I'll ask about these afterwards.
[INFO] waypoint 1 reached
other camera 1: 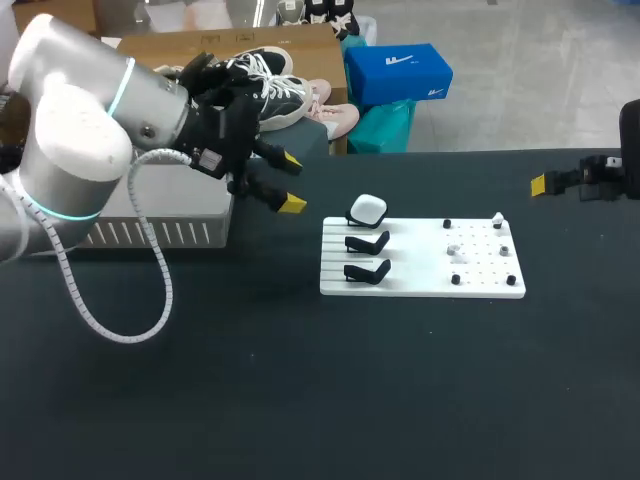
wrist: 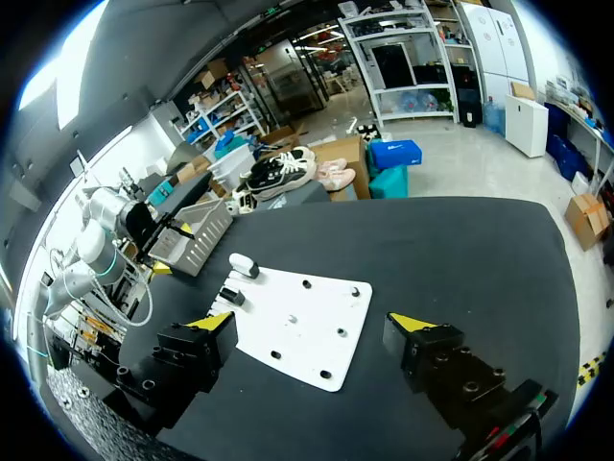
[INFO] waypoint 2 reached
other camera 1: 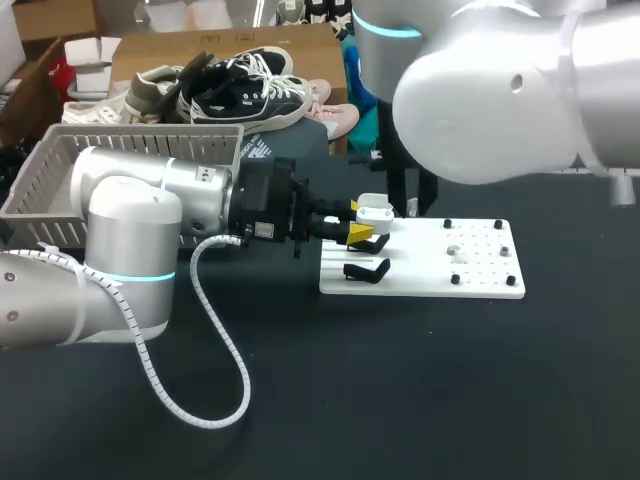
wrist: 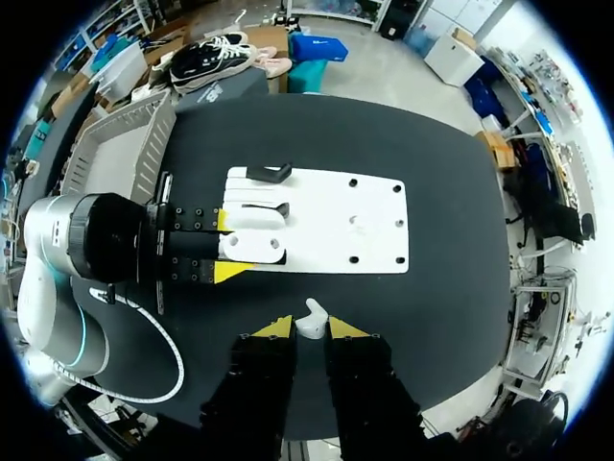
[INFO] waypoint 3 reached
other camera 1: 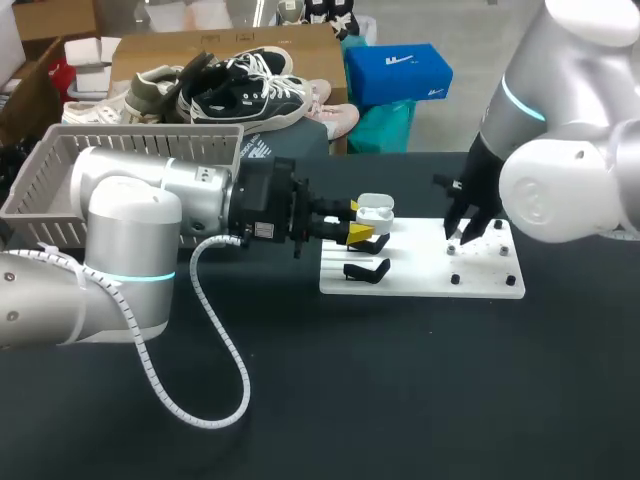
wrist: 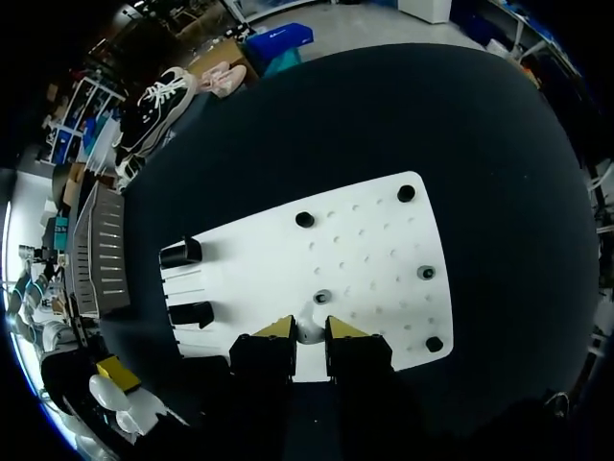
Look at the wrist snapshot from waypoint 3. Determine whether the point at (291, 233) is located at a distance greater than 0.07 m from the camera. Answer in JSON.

{"estimate": true}

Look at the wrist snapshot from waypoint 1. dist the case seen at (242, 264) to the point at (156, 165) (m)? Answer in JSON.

{"estimate_m": 4.87}

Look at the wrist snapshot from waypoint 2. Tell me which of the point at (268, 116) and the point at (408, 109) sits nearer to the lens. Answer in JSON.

{"estimate": "point at (268, 116)"}

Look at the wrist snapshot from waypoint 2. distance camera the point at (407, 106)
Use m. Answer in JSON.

{"estimate_m": 1.29}

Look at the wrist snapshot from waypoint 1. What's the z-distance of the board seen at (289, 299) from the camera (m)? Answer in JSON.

{"estimate_m": 0.32}

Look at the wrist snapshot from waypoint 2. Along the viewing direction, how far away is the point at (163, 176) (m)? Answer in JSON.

{"estimate_m": 0.15}

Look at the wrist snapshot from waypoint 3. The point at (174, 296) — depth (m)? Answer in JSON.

{"estimate_m": 0.20}

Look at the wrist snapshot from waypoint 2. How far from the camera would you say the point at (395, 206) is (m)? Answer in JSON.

{"estimate_m": 0.32}

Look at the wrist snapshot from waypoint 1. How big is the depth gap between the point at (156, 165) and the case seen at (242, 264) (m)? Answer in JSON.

{"estimate_m": 3.03}

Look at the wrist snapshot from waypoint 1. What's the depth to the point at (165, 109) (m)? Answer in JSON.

{"estimate_m": 3.22}

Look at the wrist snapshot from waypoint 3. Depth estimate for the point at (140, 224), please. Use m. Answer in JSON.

{"estimate_m": 0.24}

